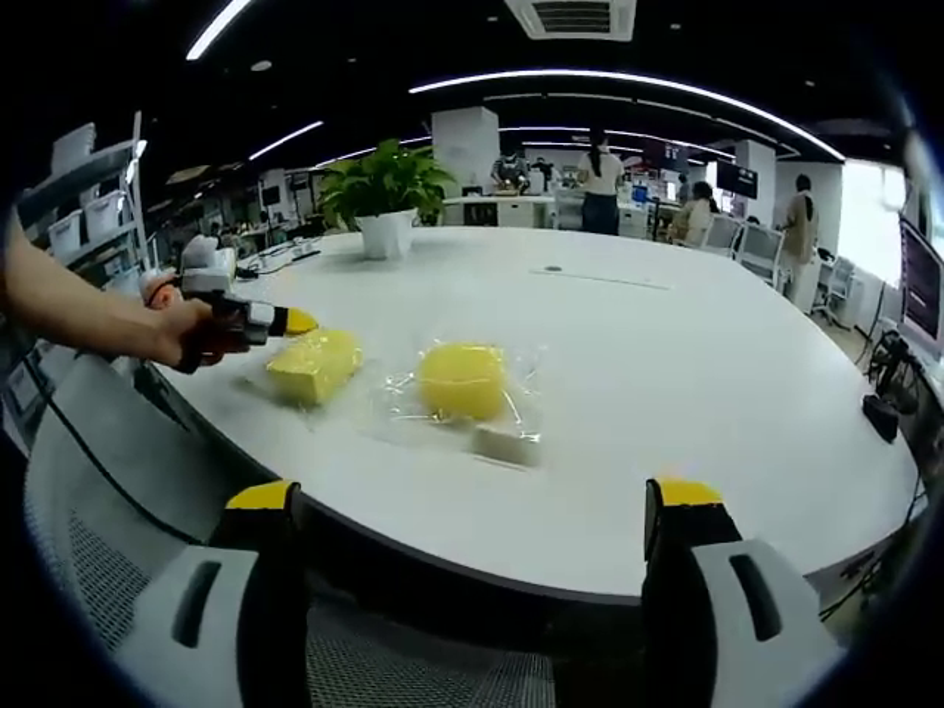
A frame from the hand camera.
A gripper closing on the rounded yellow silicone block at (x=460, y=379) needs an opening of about 8 cm.
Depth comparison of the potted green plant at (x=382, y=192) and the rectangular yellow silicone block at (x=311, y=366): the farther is the potted green plant.
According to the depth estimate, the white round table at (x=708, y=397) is 26 cm from the camera.
